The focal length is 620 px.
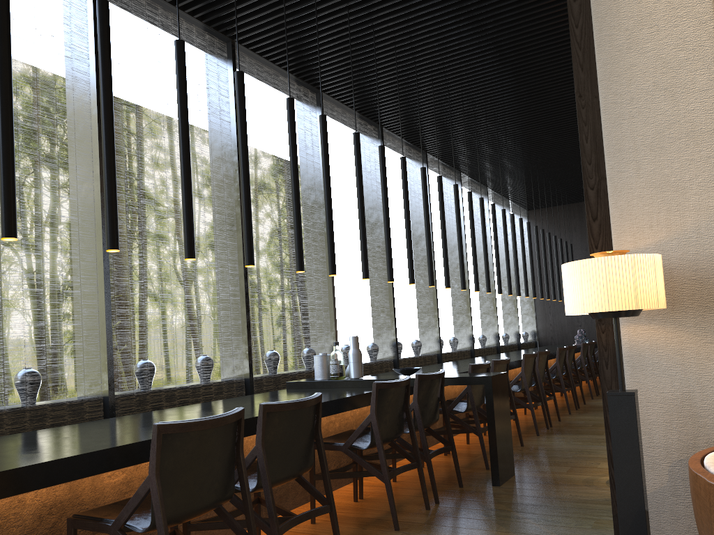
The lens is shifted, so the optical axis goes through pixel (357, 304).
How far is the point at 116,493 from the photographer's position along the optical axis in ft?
9.39

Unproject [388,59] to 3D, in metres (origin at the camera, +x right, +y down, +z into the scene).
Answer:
(0.33, -2.55, 6.44)

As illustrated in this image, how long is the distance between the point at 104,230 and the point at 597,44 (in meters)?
3.34

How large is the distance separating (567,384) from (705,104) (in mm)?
5850

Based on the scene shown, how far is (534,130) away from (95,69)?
6.40 metres

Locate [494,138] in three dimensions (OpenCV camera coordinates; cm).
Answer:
(206, -247, 924)

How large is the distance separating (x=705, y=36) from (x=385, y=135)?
20.4ft

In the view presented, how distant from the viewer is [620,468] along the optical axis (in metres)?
2.41

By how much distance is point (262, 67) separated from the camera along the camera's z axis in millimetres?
6248

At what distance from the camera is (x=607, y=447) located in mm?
2733

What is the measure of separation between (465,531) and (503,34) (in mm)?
4795

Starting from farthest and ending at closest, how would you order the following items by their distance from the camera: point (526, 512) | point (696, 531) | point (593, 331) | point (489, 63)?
point (593, 331)
point (489, 63)
point (526, 512)
point (696, 531)

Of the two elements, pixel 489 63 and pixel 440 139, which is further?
pixel 440 139

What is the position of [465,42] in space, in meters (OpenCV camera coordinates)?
(1.08, -2.60, 6.13)

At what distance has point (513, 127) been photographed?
8.70 meters

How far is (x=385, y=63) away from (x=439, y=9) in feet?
3.50

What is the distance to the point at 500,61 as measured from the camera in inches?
259

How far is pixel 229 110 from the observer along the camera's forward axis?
18.9 ft

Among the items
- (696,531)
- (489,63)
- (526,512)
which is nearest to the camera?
(696,531)

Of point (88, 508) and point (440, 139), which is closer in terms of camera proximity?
point (88, 508)

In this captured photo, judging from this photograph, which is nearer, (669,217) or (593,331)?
(669,217)

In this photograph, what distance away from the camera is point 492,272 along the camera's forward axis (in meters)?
12.2

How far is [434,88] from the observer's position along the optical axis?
23.6 feet
